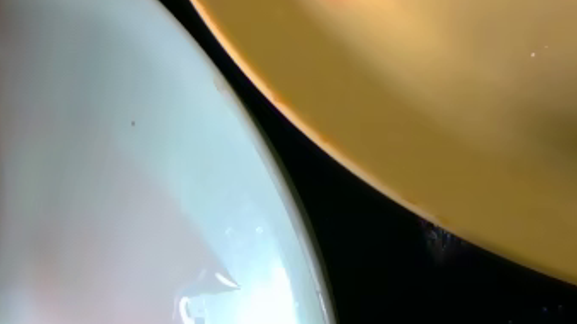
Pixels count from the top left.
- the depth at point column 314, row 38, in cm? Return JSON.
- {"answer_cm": 8.7}
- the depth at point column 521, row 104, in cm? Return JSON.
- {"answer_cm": 7.7}
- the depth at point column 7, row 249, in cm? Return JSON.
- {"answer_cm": 12.8}
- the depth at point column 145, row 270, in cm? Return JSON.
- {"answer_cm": 11.2}
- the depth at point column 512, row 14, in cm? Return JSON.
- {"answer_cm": 7.8}
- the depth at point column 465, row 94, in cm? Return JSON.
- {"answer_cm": 8.0}
